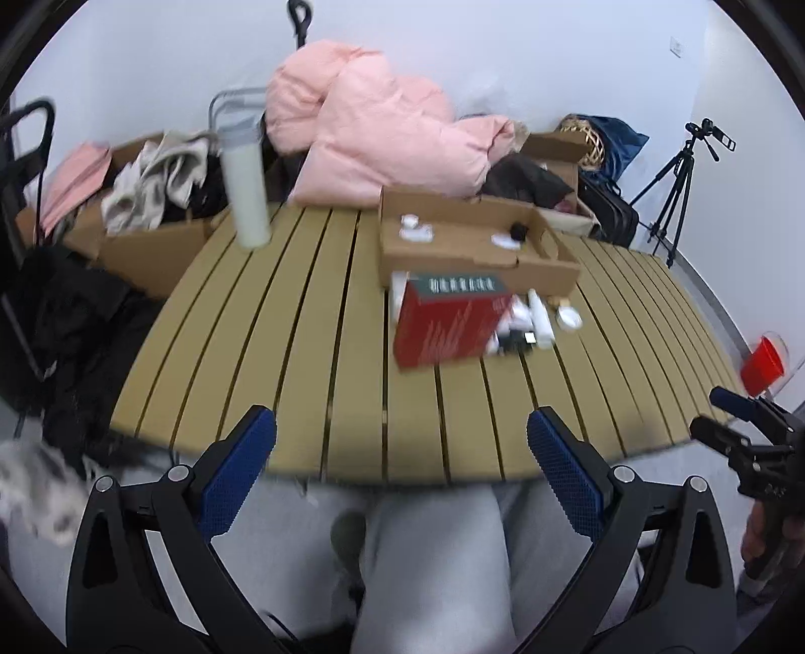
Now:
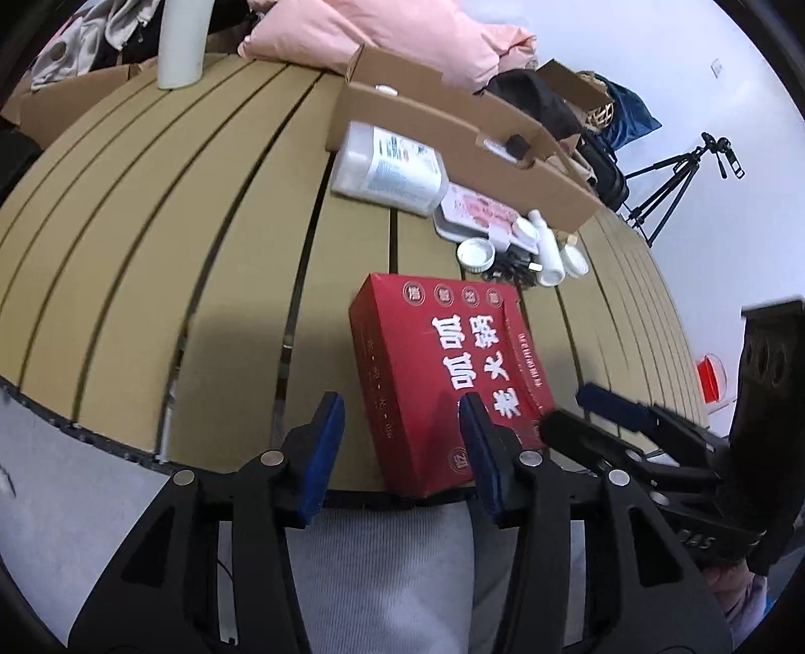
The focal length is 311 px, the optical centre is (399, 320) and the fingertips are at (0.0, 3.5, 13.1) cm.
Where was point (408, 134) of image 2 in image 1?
[430, 273]
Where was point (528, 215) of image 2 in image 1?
[527, 294]
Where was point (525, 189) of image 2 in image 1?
[518, 280]
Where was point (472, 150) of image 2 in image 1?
[474, 268]
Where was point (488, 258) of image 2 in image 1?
[495, 346]
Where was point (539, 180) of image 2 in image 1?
[526, 271]
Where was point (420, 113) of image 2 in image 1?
[434, 258]
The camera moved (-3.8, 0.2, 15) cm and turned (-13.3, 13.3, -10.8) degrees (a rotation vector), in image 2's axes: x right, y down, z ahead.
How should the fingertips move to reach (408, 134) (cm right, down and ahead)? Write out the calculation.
Match in image 1: (430, 273)
Lens distortion: too large to triangulate
Estimated depth ≈ 22.9 cm
Right of the camera ≈ 0.8 cm
Down from the camera ≈ -15.7 cm
Offset = (right, down, depth) - fingertips = (0.8, -15.7, 22.9) - (0.0, 3.5, 13.1) = (0.8, -19.2, 9.8) cm
Between the fingers? no
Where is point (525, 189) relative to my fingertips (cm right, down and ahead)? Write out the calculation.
Match in image 1: (518, 280)
Lens distortion: too large to triangulate
Estimated depth ≈ 27.8 cm
Right of the camera ≈ 12.8 cm
Down from the camera ≈ -13.3 cm
Offset = (right, down, depth) - fingertips = (12.8, -13.3, 27.8) - (0.0, 3.5, 13.1) = (12.8, -16.8, 14.7) cm
Between the fingers? no
